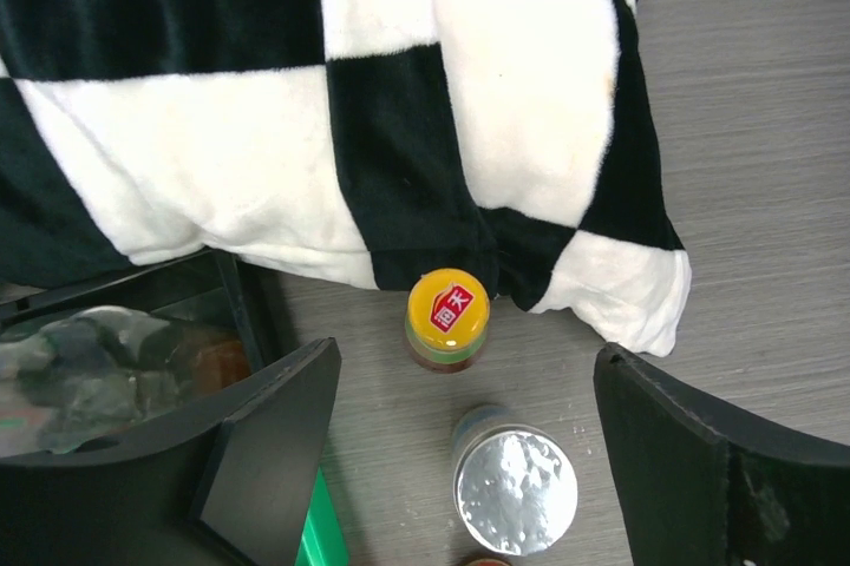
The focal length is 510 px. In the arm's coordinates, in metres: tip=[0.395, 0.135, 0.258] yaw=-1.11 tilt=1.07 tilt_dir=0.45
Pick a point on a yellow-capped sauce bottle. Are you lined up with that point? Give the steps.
Yellow-capped sauce bottle: at (448, 297)
Spot straight below the gripper: (455, 377)
Error right in the image ~ -0.005 m
Error up in the image ~ 0.025 m
Image right, in the arm's axes = (cos(yaw), sin(yaw)) = (cos(-1.11), sin(-1.11)) = (0.445, -0.896)
Image up, in the arm's axes = (-sin(yaw), cos(yaw)) = (0.896, 0.445)
Move = error right * image right + error up * image up = -0.005 * (0.445, -0.896) + 0.025 * (0.896, 0.445) = (0.020, 0.016) m
New position = tip + move = (0.395, 0.135) + (0.020, 0.016) = (0.415, 0.151) m
Distance to move = sqrt(0.020**2 + 0.016**2) = 0.026 m
Lined up (within 0.02 m)? 0.026 >= 0.02, so no
